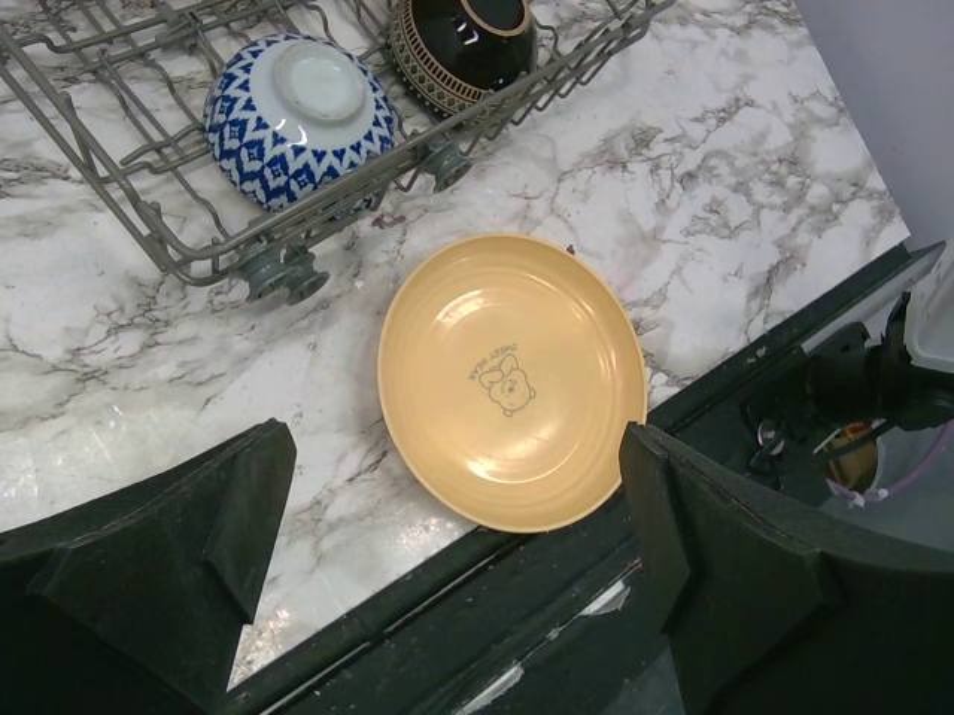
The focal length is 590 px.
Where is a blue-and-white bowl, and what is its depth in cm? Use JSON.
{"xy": [298, 105], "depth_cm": 31.6}
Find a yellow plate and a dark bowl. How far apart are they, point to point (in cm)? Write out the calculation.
Yellow plate: pixel (509, 380), depth ≈ 40.6 cm
Dark bowl: pixel (462, 37), depth ≈ 37.6 cm
Difference across the image ≈ 22.5 cm
Depth difference = 40.6 − 37.6 = 3.0 cm
Total distance = √(difference across the image² + depth difference²) = √(22.5² + 3.0²) = 22.7 cm
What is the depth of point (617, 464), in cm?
40.7
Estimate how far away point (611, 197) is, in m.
0.486
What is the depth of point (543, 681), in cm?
37.6
